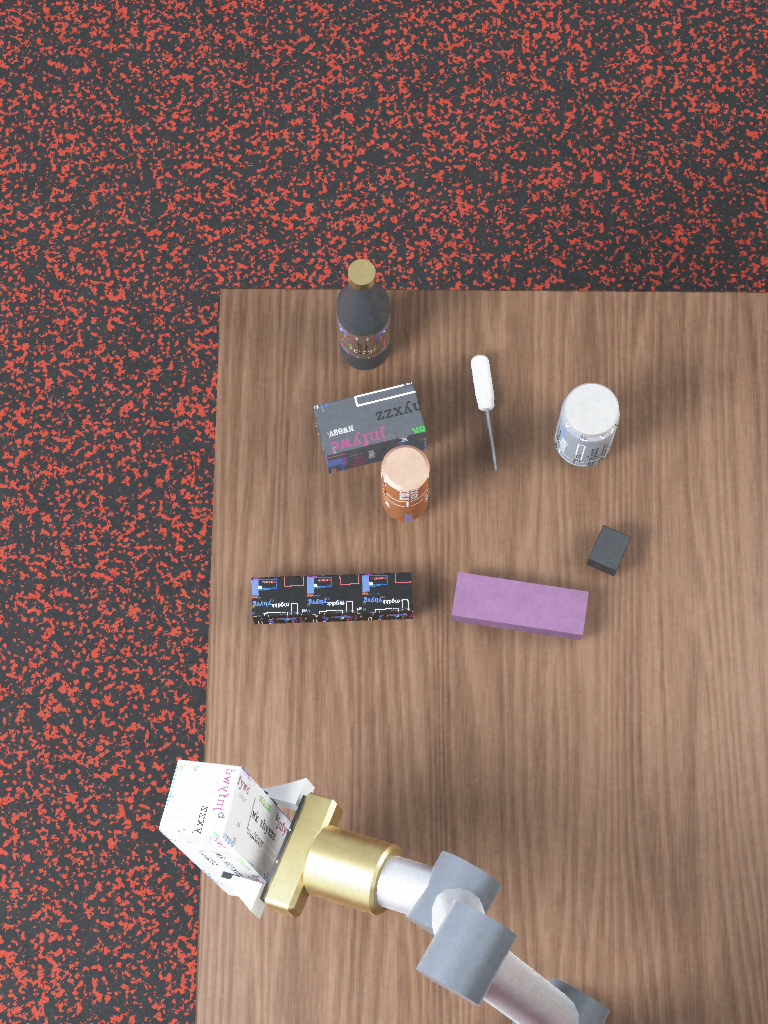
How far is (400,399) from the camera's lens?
2.31 metres

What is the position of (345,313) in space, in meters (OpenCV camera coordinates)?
(-0.043, -0.221, 2.255)

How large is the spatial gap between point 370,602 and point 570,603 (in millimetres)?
227

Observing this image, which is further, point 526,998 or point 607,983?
point 607,983

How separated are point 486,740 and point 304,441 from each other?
16.16 inches

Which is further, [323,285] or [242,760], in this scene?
[323,285]

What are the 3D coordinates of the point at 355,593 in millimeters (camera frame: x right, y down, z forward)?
(-32, 92, 2281)

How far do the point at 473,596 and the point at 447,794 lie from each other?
22.4 cm

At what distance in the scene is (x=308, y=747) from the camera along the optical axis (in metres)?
2.28

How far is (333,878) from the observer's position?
1.94 metres

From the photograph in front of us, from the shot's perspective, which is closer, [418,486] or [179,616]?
[418,486]

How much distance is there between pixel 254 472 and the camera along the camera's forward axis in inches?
93.03

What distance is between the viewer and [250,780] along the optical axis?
1973 mm

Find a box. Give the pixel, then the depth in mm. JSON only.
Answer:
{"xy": [332, 598], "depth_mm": 2279}

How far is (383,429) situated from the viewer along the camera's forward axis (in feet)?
7.54

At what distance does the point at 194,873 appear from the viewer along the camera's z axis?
2.97 metres

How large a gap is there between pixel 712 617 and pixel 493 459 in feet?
1.02

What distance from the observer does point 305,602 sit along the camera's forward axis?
2278 mm
